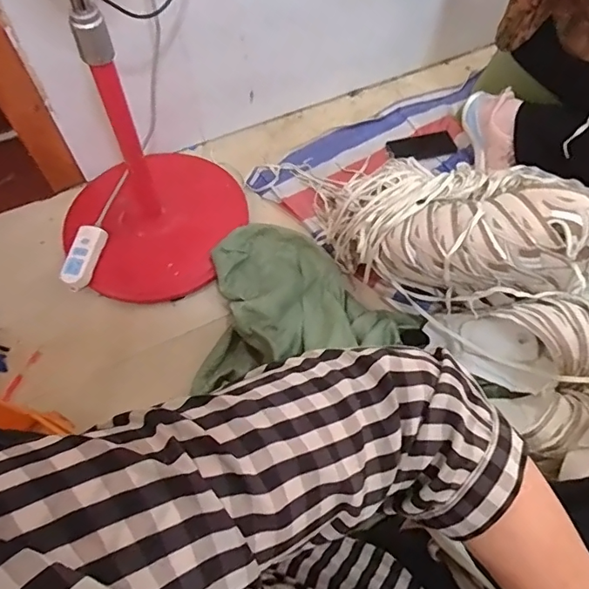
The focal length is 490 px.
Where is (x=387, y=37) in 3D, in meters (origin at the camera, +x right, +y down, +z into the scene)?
(0.254, -0.706, 1.345)

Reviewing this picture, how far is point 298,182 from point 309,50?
0.36 m

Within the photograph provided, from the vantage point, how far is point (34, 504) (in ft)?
0.52

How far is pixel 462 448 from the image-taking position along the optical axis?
26.4cm

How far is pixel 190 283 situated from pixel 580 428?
76.4cm

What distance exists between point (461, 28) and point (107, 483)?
155.5cm

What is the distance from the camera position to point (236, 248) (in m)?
1.09

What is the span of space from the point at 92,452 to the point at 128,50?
99.1 cm

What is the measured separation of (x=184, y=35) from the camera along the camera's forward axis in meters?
1.06

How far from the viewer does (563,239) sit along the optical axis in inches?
31.87

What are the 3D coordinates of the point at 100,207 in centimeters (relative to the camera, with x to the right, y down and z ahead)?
(-46.5, -20.8, 117.8)

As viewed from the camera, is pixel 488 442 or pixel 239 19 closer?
pixel 488 442

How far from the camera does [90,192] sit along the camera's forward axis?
4.059ft

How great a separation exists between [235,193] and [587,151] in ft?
2.45

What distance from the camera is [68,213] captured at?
1264 millimetres

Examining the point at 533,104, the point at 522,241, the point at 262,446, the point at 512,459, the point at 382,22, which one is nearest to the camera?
the point at 262,446

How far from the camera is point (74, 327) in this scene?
3.496 ft

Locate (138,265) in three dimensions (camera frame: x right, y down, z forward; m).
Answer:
(-0.347, -0.065, 1.089)

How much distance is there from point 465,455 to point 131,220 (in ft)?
3.38

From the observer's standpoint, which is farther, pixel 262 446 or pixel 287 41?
pixel 287 41

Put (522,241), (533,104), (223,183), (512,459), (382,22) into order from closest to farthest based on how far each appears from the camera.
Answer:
1. (512,459)
2. (522,241)
3. (533,104)
4. (223,183)
5. (382,22)

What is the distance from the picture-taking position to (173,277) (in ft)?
3.51
